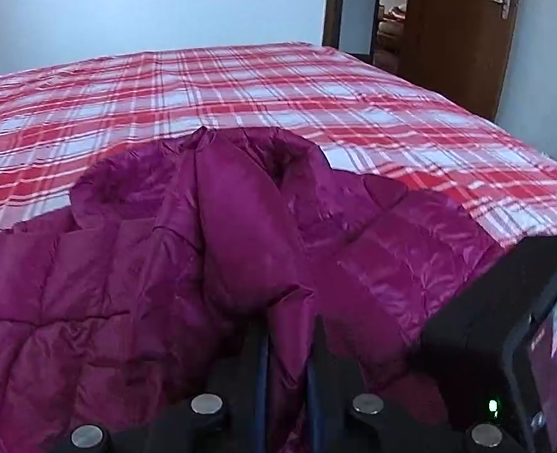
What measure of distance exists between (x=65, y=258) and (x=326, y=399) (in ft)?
0.833

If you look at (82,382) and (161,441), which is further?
(82,382)

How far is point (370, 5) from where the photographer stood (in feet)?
12.313

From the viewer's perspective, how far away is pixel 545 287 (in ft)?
0.306

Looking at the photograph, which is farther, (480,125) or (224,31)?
(224,31)

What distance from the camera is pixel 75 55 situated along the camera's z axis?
175.5 cm

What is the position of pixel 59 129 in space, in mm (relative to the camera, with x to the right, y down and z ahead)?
(-361, -159, 555)

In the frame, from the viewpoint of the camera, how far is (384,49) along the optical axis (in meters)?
4.241

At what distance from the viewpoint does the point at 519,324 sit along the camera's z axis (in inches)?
3.31

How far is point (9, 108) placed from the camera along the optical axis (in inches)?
25.97

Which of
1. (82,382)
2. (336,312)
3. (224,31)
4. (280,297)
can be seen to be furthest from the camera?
(224,31)

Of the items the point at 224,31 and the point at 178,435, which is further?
the point at 224,31

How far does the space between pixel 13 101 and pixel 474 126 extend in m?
0.977

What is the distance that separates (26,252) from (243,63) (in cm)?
86.4

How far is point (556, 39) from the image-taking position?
1541mm

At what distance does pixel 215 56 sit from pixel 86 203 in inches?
36.29

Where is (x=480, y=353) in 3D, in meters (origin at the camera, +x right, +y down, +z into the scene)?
(0.048, 0.030, 0.081)

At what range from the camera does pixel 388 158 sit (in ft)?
1.633

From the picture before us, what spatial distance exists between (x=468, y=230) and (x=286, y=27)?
2.184 m

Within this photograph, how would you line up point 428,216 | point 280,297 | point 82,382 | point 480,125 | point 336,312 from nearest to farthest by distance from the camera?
point 280,297 → point 82,382 → point 336,312 → point 428,216 → point 480,125

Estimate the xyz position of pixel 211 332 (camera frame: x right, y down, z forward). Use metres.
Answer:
(-0.020, 0.031, 0.111)

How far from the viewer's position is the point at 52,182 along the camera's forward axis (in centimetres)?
41.7

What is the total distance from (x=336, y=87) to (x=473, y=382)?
2.541 feet
